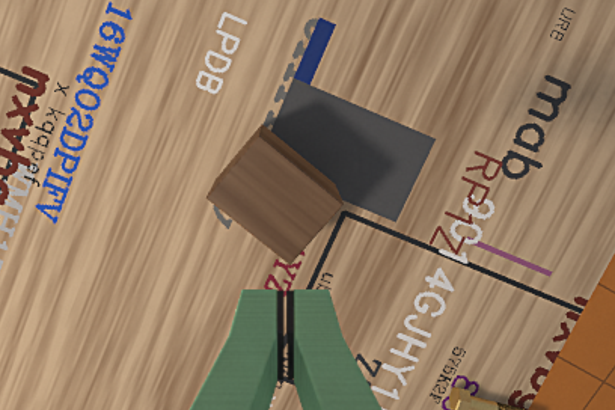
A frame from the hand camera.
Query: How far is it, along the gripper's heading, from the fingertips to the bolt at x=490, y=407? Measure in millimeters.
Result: About 91 mm.
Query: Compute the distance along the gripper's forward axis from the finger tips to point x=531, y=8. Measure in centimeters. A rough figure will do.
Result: It's 17 cm.
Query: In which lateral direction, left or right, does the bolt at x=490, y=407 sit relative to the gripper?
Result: The bolt at x=490, y=407? right.
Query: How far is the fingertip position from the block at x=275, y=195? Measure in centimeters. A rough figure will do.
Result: Approximately 10 cm.
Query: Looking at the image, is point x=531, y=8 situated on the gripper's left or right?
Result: Point x=531, y=8? right.
